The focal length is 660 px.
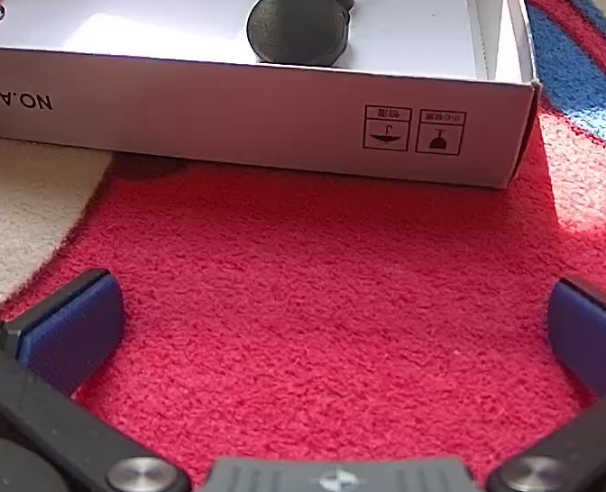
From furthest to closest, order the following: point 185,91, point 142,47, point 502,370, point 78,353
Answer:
point 142,47 → point 185,91 → point 502,370 → point 78,353

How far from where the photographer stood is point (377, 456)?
130 mm

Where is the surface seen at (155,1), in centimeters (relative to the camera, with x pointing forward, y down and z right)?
(25.2, -9.6, -6.0)

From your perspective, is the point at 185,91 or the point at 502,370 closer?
the point at 502,370

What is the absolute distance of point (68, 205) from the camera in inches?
6.95

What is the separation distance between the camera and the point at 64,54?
0.545 ft

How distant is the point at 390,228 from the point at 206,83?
6.0cm

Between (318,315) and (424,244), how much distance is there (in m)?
0.03

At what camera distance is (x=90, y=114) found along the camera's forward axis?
0.18 metres

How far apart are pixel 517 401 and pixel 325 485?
89 millimetres

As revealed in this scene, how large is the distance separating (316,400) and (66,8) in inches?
7.70

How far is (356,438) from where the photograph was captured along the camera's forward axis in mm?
134

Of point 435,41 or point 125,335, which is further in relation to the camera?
point 435,41

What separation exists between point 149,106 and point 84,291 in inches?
2.68

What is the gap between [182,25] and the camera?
9.40 inches

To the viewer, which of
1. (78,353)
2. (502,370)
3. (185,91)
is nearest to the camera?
(78,353)

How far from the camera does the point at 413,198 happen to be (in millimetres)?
179

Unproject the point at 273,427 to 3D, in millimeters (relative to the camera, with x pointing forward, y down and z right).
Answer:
(136, 38, -6)

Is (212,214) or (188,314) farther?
(212,214)

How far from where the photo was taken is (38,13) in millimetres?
248

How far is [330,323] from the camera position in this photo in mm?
153

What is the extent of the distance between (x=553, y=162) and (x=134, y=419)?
135mm

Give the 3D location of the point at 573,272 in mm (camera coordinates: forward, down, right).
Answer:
(160, 8, 67)
